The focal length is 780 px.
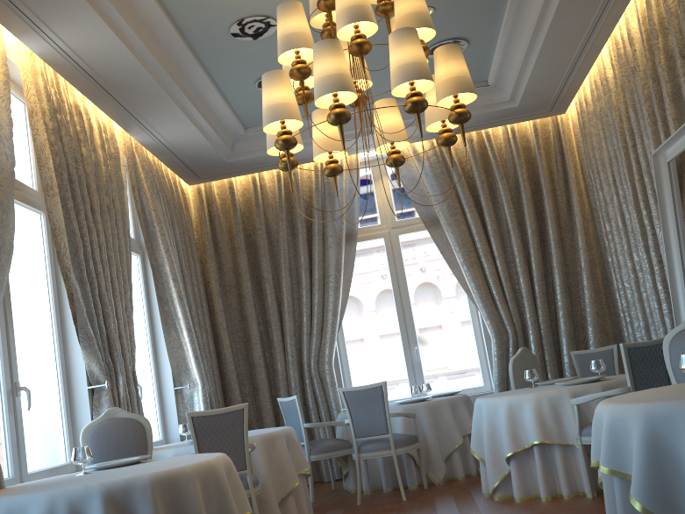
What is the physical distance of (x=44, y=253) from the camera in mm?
6544

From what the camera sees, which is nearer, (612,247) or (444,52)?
(444,52)

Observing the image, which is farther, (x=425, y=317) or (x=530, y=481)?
(x=425, y=317)

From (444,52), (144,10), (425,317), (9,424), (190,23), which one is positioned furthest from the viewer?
(425,317)

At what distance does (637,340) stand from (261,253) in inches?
182

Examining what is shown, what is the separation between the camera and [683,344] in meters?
5.01

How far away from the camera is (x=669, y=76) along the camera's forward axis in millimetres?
6766

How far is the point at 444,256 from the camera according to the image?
1003 centimetres

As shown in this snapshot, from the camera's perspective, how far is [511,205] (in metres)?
9.89

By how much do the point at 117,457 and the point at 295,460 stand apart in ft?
6.01

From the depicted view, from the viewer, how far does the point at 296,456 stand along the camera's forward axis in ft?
22.5

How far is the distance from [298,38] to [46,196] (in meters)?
2.62

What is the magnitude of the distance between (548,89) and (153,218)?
4696mm

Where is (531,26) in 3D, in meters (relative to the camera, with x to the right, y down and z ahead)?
(1.79, -2.18, 7.52)

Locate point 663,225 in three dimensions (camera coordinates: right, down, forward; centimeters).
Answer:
(264, -26, 656)

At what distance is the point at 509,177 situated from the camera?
10187mm

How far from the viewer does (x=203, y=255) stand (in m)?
10.2

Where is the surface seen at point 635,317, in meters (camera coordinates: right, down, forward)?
(3.27, 0.68, 8.84)

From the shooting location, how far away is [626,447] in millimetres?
3677

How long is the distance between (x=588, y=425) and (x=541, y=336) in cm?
372

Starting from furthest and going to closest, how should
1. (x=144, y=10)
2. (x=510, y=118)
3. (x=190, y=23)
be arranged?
(x=510, y=118) → (x=190, y=23) → (x=144, y=10)

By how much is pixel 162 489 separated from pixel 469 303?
6779mm

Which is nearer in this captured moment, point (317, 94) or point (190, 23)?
point (317, 94)
